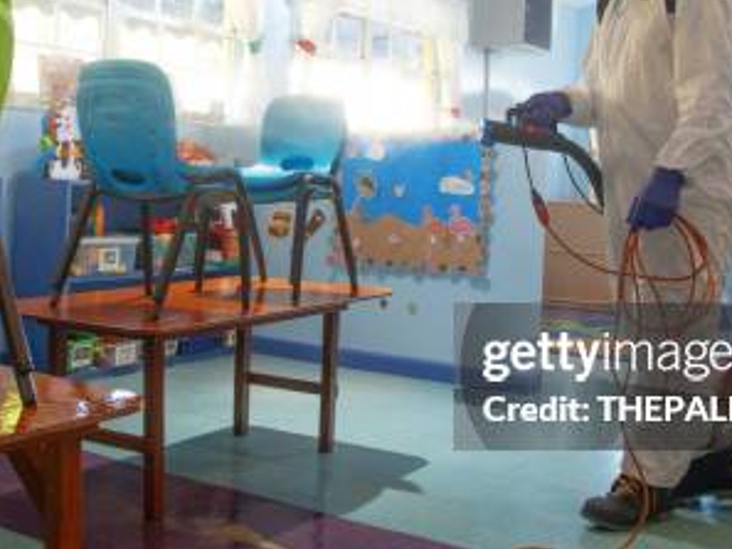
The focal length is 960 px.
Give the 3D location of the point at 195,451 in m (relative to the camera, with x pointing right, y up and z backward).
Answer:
(-0.54, -0.56, -3.04)

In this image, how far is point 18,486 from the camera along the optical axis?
8.45 ft

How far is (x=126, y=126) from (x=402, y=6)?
4795 mm

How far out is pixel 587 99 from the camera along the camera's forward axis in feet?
8.89

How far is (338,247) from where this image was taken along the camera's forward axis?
4.56 metres

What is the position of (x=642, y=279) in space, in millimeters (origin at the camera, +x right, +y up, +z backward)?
(709, -10, -2526)

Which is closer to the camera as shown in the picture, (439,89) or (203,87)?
(203,87)

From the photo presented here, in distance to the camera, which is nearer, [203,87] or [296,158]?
[296,158]

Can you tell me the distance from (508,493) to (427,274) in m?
1.66

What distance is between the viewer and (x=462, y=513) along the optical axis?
261cm

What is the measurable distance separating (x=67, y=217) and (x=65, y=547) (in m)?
2.59

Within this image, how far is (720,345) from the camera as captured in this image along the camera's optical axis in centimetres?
257

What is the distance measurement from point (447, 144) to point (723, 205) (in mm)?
1933

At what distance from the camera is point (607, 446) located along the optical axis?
3477 mm

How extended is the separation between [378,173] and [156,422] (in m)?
2.31

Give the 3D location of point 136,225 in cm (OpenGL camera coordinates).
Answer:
(-110, 24, -455)

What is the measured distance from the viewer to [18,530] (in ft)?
7.51

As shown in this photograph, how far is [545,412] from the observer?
379 cm

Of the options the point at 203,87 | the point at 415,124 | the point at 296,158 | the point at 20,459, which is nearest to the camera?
the point at 20,459

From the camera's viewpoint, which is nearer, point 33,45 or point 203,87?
point 33,45

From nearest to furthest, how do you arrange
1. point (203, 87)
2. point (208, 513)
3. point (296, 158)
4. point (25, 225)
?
point (208, 513) → point (296, 158) → point (25, 225) → point (203, 87)

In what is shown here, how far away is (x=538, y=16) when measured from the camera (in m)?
7.63

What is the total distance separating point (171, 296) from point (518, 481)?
46.7 inches
